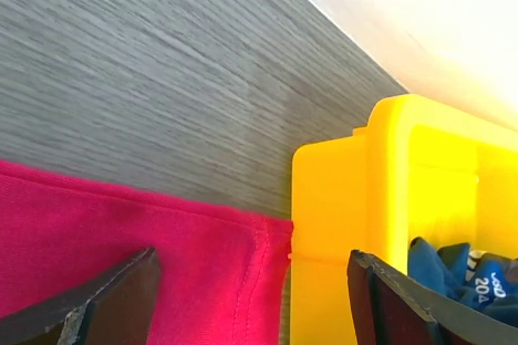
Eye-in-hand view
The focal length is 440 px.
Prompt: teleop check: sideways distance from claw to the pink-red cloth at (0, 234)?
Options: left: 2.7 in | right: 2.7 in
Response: left: 2.7 in

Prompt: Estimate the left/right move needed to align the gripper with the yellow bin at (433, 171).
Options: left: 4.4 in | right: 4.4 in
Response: right: 4.4 in

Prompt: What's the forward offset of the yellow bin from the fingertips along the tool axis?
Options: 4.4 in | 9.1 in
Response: 4.4 in

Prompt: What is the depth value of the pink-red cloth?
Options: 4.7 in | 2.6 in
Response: 4.7 in

